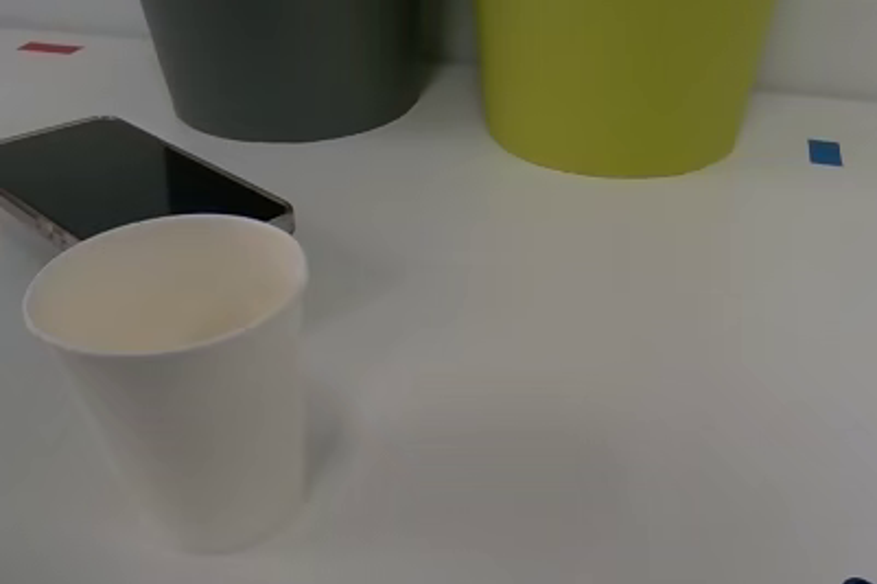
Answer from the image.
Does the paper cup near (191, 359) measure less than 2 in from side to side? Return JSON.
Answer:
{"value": false}
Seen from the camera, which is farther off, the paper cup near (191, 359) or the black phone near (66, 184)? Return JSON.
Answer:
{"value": "black phone"}
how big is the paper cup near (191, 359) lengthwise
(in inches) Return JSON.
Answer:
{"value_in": 3.8}
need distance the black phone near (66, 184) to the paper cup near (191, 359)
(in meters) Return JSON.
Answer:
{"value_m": 0.220}
